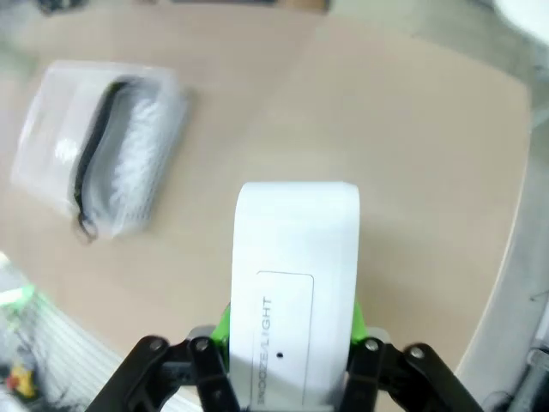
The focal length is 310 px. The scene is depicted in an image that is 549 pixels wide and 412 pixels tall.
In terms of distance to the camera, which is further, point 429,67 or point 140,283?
point 140,283

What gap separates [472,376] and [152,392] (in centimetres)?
36.2

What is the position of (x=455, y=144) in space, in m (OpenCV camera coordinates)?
(0.208, -0.079, 0.300)

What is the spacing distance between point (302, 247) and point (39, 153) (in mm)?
605

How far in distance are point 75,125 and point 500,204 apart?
24.56 inches

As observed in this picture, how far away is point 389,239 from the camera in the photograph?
0.324 meters

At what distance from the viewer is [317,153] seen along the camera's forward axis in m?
0.354

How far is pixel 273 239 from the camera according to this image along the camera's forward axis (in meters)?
0.104

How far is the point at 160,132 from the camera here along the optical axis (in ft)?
1.231

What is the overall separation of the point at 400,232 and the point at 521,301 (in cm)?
17.7

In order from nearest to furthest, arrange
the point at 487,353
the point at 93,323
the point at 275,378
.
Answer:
the point at 275,378 → the point at 487,353 → the point at 93,323

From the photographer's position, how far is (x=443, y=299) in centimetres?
30.0

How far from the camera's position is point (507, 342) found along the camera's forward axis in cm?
26.7

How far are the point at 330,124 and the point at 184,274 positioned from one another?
0.888 ft

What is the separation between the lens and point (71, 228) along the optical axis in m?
0.505

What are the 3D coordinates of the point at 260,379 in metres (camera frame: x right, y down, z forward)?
(-0.003, 0.058, 0.101)

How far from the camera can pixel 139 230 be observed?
17.41 inches

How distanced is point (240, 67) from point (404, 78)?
0.215 m

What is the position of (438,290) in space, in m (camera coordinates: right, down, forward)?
(0.185, 0.082, 0.302)

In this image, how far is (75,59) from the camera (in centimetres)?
54.0

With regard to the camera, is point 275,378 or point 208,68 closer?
point 275,378

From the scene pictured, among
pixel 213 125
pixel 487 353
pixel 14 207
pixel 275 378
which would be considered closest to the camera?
pixel 275 378

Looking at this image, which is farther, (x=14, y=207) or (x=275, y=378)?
(x=14, y=207)
